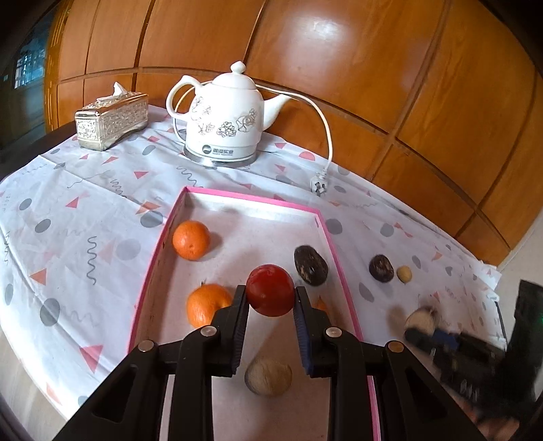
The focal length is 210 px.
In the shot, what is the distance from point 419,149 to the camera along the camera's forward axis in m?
0.382

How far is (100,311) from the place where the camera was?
13.4 centimetres

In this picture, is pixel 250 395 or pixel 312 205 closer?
pixel 250 395

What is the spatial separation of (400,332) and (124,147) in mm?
584

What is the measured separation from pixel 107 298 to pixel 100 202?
15.8 cm

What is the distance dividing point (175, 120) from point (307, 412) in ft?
1.738

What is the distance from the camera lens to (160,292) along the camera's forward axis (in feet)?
0.554

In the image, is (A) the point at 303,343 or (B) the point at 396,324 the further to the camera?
(B) the point at 396,324

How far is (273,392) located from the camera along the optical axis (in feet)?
0.385

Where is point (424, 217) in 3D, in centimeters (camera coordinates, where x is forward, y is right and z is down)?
(46.4, 43.1, -5.3)

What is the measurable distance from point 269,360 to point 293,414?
6.0cm

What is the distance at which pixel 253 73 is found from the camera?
0.380 m

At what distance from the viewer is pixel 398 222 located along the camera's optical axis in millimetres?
431

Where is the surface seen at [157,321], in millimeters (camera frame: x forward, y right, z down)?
(149, -96, 72)

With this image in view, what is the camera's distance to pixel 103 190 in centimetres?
23.8

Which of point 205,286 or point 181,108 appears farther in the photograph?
point 181,108

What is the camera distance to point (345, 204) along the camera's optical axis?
1.272 feet
